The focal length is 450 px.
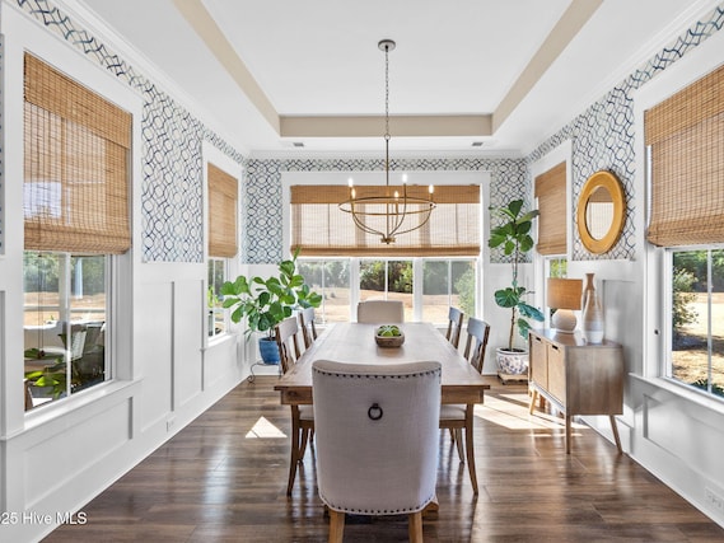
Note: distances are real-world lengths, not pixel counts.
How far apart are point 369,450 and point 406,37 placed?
2.77 meters

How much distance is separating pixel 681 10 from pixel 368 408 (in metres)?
2.75

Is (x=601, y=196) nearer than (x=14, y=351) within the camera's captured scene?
No

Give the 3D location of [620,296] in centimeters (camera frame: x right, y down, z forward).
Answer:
(190, 19, 321)

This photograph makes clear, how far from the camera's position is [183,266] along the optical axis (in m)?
3.75

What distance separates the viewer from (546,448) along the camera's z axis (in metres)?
3.17

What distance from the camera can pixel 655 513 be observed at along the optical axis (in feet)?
7.68

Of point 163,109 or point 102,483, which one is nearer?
point 102,483

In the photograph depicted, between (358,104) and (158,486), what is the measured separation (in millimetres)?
3625

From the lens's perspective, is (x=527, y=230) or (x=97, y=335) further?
(x=527, y=230)

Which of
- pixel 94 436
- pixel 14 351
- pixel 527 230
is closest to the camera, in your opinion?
pixel 14 351

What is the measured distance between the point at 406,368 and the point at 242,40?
2732 millimetres

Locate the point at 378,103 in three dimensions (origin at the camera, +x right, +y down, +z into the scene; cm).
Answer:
(17, -166, 442)

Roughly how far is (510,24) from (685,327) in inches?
90.0

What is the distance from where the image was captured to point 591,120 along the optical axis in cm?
370

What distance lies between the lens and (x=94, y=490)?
2626 millimetres

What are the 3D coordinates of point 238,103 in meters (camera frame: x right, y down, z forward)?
(-1.05, -1.43, 3.85)

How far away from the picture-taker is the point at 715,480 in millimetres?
2274

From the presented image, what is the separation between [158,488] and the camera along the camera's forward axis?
8.86 ft

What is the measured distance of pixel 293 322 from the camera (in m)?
3.16

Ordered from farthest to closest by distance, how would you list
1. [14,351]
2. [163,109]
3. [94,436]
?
[163,109], [94,436], [14,351]

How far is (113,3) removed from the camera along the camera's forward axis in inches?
94.3

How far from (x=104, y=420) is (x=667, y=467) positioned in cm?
340
